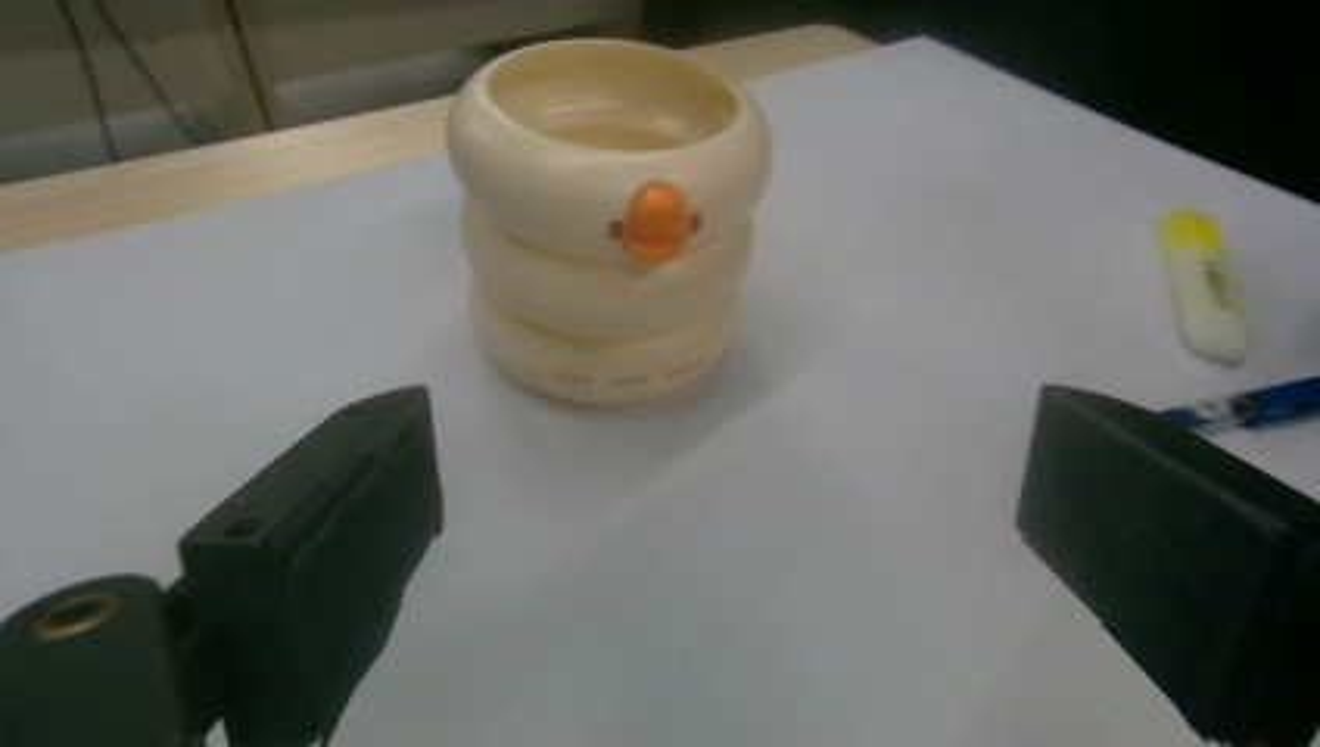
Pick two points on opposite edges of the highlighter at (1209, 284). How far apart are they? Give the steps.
True size ≈ 2.9 cm
Edges: (1170, 294), (1231, 280)
Size in pixels = √((1231 - 1170)² + (294 - 280)²) = 63 px
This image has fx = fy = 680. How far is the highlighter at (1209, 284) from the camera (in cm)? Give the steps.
Distance = focal length × true size / size in pixels = 680 × 2.9 / 63 = 31.3 cm
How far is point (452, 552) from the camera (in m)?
0.20
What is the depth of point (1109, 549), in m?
0.08
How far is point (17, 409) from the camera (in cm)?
22.5
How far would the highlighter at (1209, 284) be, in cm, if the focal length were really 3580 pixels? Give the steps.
Distance = focal length × true size / size in pixels = 3580 × 2.9 / 63 = 164.8 cm
